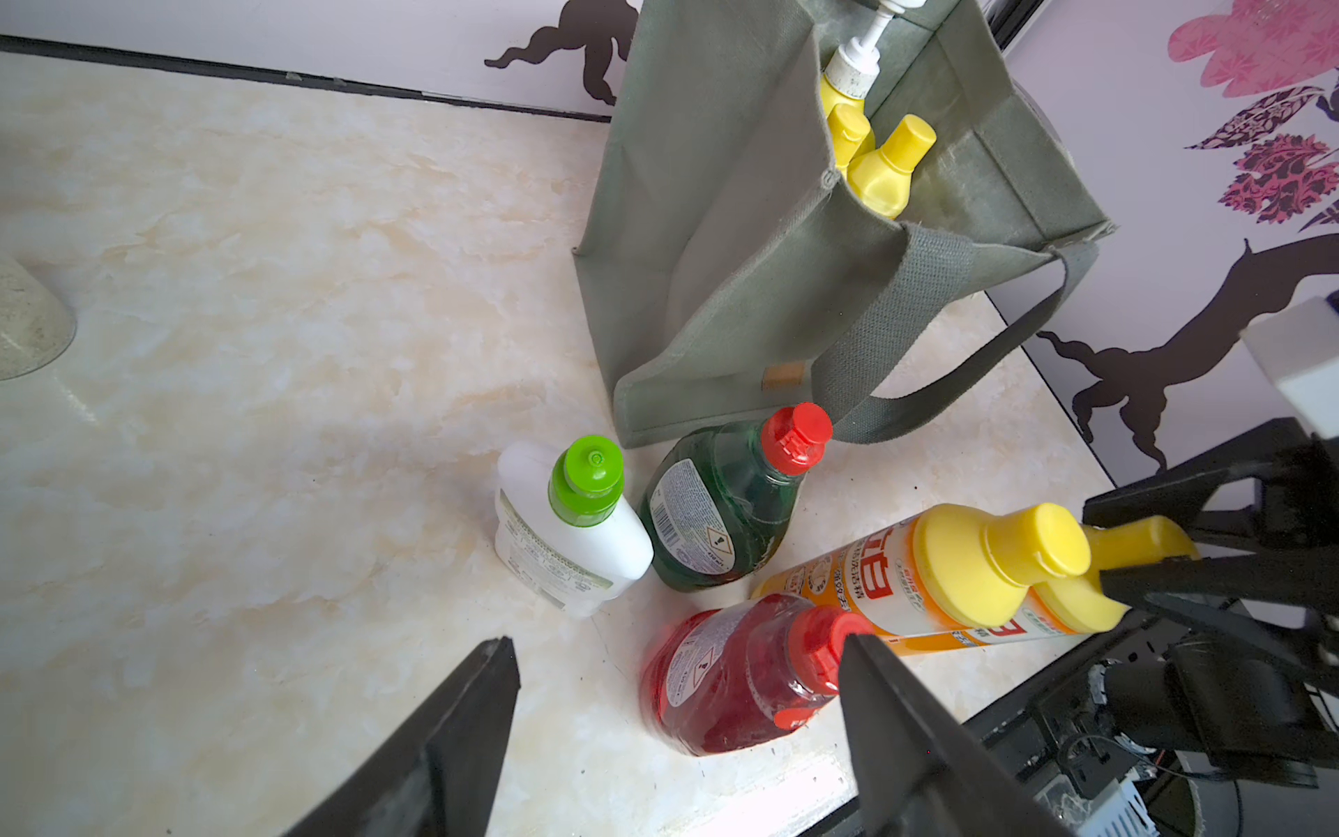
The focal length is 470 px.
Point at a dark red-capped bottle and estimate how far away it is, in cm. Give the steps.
Location: (722, 489)
Edge pixels: (724, 425), (760, 566)
Span in the image = sqrt((760 - 724)**2 + (566 - 425)**2) = 146 px
Physical span ~ 8.1 cm
Distance = focal length * physical span / span in the image = 470 * 8.1 / 146 = 26.1 cm
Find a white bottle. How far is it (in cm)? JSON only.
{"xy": [574, 545], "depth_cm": 20.6}
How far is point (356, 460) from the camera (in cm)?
33.1
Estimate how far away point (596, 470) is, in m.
0.18
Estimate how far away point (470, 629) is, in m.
0.31
